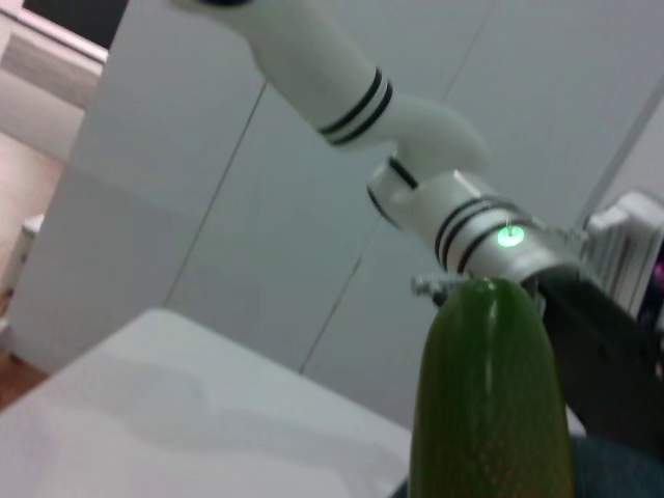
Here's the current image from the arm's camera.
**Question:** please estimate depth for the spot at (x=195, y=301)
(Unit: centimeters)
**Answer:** 139.5

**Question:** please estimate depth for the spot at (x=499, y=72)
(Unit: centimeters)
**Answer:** 119.9

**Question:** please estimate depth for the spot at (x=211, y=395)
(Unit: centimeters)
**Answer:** 55.4

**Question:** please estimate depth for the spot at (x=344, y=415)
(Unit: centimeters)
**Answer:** 65.0

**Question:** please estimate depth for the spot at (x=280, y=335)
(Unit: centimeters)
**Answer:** 136.9

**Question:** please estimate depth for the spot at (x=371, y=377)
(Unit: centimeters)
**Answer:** 134.0

